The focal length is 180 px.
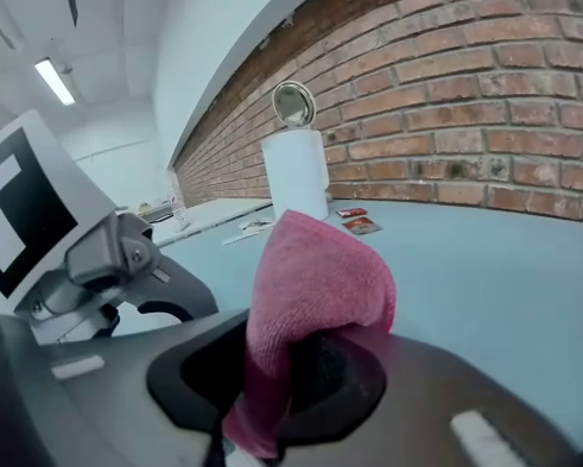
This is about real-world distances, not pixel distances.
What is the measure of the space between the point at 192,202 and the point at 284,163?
258.4 cm

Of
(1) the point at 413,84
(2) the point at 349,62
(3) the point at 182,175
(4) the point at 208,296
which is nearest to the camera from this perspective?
(4) the point at 208,296

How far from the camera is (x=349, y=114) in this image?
445 mm

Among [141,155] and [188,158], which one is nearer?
[188,158]

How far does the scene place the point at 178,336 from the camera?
63 millimetres

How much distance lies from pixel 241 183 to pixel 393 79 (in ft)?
3.054

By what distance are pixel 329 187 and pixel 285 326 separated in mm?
581

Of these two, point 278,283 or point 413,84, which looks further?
point 413,84

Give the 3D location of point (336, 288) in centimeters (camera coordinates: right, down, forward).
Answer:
(2.3, 2.8, 8.9)

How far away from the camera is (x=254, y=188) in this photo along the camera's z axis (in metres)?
0.966

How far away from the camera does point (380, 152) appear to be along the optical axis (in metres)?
0.434

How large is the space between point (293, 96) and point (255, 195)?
65.0 centimetres

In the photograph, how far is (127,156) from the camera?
7.733 feet

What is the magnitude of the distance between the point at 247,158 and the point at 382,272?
38.08 inches

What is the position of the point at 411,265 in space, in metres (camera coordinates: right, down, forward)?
(0.157, 0.043, 0.216)

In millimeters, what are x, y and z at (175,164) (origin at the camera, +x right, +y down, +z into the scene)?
(-2040, -1212, 2643)

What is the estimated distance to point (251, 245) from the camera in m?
0.372

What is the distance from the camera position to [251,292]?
22.9 centimetres

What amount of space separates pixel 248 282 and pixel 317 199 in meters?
0.258

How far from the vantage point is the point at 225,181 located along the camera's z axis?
124.2cm

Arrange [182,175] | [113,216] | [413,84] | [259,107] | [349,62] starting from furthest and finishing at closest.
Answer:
[182,175] > [259,107] > [349,62] > [413,84] > [113,216]

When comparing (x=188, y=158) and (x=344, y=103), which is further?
(x=188, y=158)

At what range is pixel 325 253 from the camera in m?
0.098
